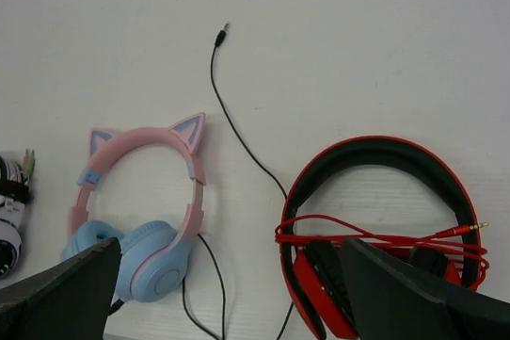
Question: Sideways adjustment for the pink headband at (110, 145) (inches)? Use signs: + is left.
Answer: 6

Question: Where's the cat ear at (189, 128) relative to the claw, left or right?
Answer: left

Question: find the forward offset of the blue earcup at (146, 281) from the fingertips along the approach axis
(in inches)
Answer: 3

